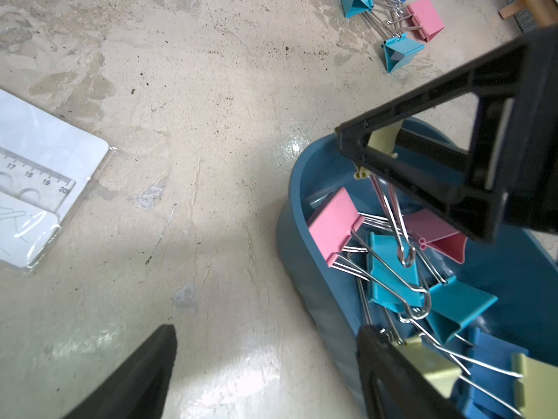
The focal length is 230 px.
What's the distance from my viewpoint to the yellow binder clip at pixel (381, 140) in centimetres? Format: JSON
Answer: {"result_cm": 13.8}
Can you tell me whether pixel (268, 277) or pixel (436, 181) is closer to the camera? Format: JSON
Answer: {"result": "pixel (436, 181)"}
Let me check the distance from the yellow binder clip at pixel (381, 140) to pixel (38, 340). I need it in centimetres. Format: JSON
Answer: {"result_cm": 21.2}
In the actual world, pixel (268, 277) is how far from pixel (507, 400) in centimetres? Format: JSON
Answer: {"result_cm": 18.9}
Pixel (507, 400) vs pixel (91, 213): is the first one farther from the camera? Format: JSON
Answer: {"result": true}
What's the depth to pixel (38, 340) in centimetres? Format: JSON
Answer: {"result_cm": 12.0}
